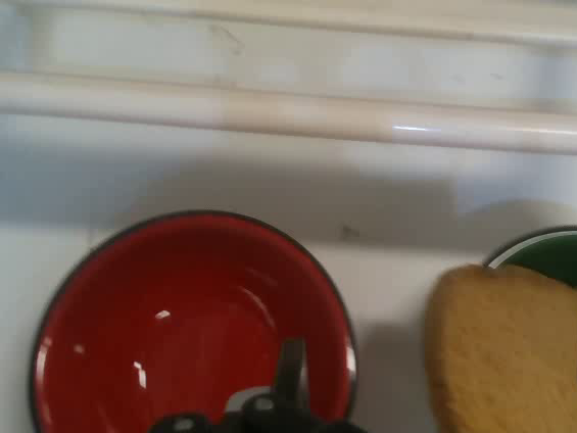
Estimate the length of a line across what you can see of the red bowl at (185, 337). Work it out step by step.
True size ~ 15.6 cm
Opposite edges: (29, 392), (334, 287)
Size in pixels = sqrt((334 - 29)**2 + (392 - 287)**2) = 323 px
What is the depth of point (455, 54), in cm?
43.1
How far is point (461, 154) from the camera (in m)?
0.407
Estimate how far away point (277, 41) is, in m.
0.426
